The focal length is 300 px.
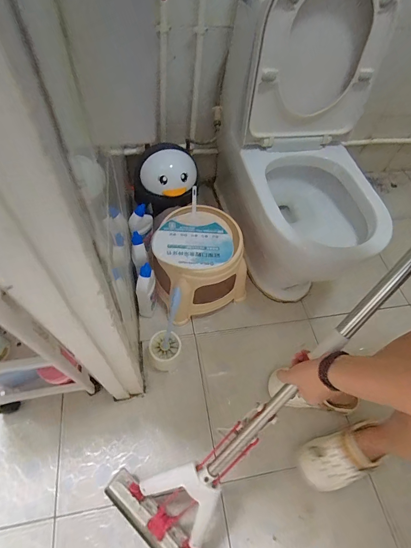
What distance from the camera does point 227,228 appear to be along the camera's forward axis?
903 mm

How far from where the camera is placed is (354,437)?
76.2 centimetres

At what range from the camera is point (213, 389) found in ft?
3.047

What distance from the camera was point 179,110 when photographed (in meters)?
1.070

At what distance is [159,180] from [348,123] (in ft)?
1.979

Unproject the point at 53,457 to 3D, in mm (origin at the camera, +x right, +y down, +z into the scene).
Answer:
(-389, 469, 753)

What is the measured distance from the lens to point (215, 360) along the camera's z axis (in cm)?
97.2

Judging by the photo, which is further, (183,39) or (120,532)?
(183,39)

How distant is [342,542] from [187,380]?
0.539m

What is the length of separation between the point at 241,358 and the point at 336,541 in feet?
1.603

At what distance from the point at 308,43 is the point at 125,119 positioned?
55.3cm

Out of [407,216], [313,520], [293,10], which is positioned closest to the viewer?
[293,10]

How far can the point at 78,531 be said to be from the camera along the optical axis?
706 mm

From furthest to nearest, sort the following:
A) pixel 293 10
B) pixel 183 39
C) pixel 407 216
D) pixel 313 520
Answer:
pixel 407 216, pixel 183 39, pixel 313 520, pixel 293 10

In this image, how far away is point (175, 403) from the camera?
2.915ft

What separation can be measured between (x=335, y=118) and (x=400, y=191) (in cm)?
85.0

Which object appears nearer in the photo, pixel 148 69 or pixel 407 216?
pixel 148 69

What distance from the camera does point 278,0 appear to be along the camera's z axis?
2.133 ft

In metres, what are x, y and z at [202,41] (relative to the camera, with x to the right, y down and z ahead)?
(-0.011, -0.704, 0.881)

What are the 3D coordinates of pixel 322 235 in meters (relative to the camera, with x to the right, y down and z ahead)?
(0.397, -0.134, 1.027)

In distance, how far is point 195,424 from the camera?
0.866 m

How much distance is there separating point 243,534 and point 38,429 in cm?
57.9

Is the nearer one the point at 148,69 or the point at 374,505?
the point at 374,505
